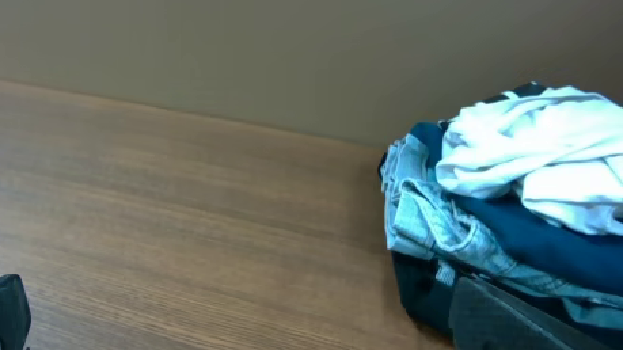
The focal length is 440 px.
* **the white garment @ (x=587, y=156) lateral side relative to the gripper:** right
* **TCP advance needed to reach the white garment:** 23 cm
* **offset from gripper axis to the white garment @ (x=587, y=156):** right: 26 cm; down: 8 cm
